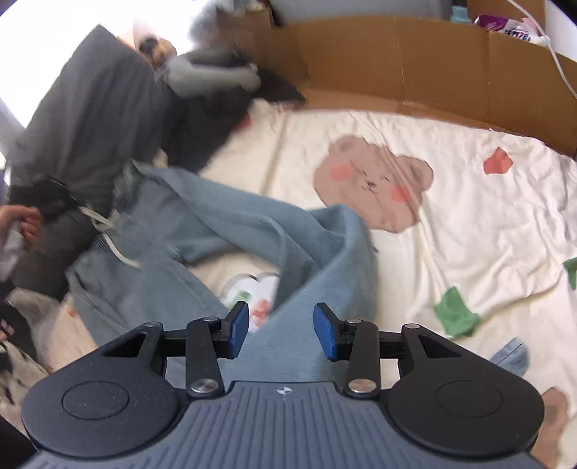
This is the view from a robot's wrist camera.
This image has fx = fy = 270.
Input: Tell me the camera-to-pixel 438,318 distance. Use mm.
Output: approximately 253 millimetres
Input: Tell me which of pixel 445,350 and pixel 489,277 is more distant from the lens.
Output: pixel 489,277
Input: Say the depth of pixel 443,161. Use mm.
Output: approximately 364 millimetres
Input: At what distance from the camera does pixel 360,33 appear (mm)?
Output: approximately 439 millimetres
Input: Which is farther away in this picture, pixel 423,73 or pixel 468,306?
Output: pixel 423,73
